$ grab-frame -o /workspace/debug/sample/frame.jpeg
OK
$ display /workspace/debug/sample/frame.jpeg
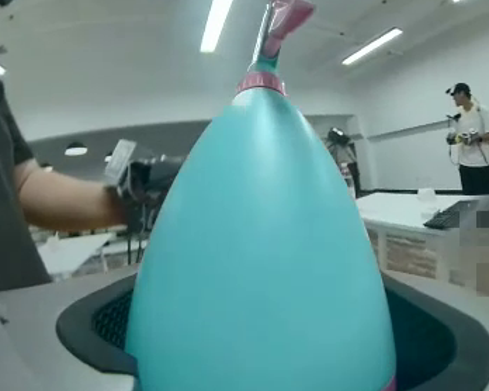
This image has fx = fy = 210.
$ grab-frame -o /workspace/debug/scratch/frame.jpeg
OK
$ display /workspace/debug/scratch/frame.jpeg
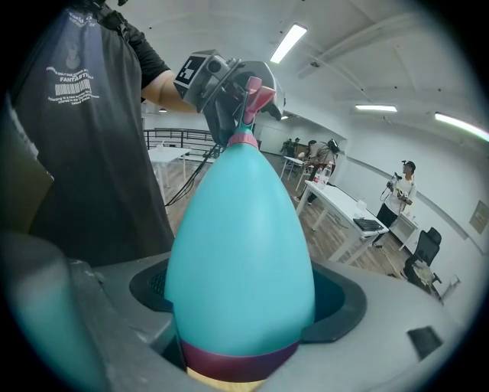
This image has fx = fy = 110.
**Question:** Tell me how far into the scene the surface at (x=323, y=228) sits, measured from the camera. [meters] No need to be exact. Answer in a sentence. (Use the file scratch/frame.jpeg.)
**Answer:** The depth of the surface at (x=323, y=228) is 2.2 m.

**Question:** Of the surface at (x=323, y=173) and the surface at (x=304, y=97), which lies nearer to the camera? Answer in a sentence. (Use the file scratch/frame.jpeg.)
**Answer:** Between the surface at (x=323, y=173) and the surface at (x=304, y=97), the lens is nearest to the surface at (x=323, y=173).

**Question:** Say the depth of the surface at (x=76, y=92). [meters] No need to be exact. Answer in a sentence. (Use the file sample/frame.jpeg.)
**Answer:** The camera is separated from the surface at (x=76, y=92) by 3.8 m.

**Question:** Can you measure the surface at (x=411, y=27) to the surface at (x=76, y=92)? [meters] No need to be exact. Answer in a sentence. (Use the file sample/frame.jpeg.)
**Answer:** distance from the surface at (x=411, y=27) to the surface at (x=76, y=92) is roughly 7.9 m

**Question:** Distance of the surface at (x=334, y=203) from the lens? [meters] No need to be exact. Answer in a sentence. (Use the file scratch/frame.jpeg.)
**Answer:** The depth of the surface at (x=334, y=203) is 1.1 m.

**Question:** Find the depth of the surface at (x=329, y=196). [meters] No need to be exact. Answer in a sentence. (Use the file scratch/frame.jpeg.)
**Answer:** The scene depth at the surface at (x=329, y=196) is 1.2 m.

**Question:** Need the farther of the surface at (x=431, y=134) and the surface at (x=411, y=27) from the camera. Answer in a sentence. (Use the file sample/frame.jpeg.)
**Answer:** Ranking the surface at (x=431, y=134) and the surface at (x=411, y=27) by depth, the farther comes out as the surface at (x=431, y=134).

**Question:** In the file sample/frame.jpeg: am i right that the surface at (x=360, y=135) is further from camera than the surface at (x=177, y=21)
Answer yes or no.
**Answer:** Yes

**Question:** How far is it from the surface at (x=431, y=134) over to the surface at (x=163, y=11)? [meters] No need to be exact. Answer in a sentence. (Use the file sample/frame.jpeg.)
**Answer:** The surface at (x=163, y=11) lies at a distance from the surface at (x=431, y=134) of about 7.0 m.

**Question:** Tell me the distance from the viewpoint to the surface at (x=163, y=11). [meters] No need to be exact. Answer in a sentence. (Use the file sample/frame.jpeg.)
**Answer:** The distance between the lens and the surface at (x=163, y=11) is 3.2 m.

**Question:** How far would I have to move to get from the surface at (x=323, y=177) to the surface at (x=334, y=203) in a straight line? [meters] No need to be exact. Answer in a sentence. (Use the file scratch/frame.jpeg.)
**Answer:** Measured point to point, the surface at (x=323, y=177) and the surface at (x=334, y=203) are 0.4 m apart.

